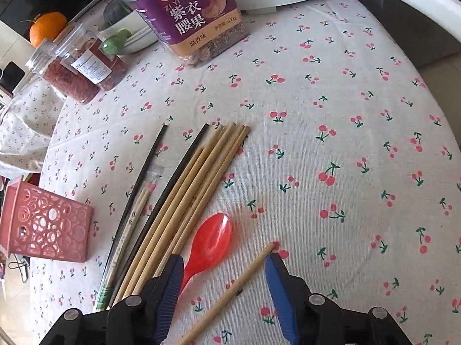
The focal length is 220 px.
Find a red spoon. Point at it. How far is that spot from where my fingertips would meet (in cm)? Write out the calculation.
Where the fingertips would meet: pixel (227, 262), depth ≈ 12.9 cm
Red spoon: pixel (208, 244), depth ≈ 16.4 cm
Forward = object depth − fingertip depth = 16.4 − 12.9 = 3.5 cm
Right of the fingertips ≈ -1.4 cm
Down from the fingertips ≈ -0.5 cm
Total distance = √(forward² + right² + down²) = √(3.5² + (-1.4)² + (-0.5)²) = 3.8 cm
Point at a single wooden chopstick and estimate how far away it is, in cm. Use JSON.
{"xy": [213, 308], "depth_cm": 15.2}
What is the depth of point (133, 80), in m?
0.274
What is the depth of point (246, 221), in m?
0.166
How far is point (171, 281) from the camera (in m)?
0.095
